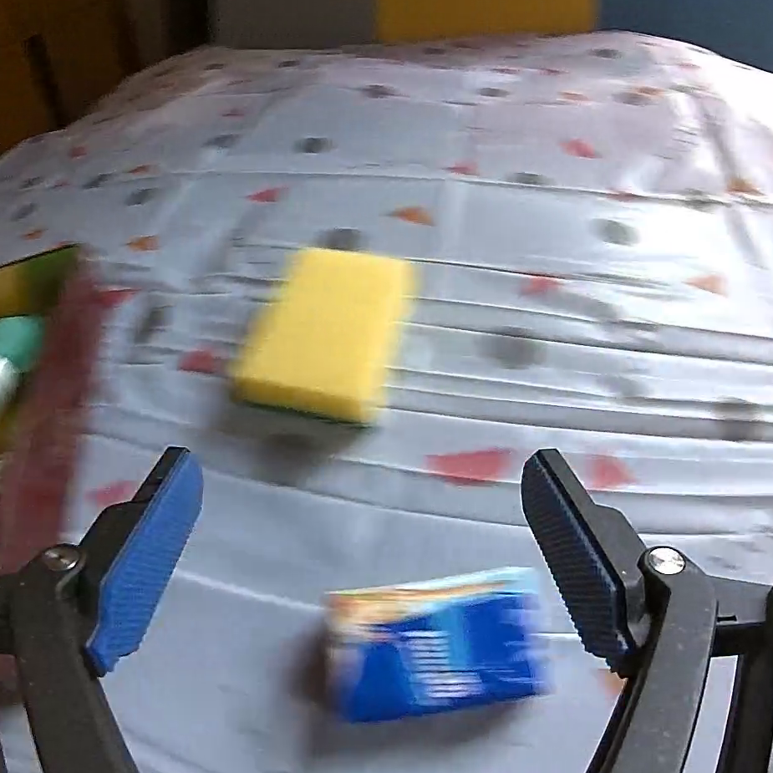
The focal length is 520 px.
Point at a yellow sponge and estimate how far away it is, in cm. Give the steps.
Pixel: (323, 338)
Endpoints: (258, 314), (398, 349)
Size in the image = √((398 - 258)² + (349 - 314)²) = 144 px
Actual size ≈ 7.6 cm
Depth = focal length × actual size / size in the image = 520 × 7.6 / 144 = 27.4 cm
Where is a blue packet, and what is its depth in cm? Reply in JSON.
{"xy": [440, 643], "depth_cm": 15.0}
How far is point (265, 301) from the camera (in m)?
0.321
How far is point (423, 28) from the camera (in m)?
0.799
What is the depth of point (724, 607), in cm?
5.8
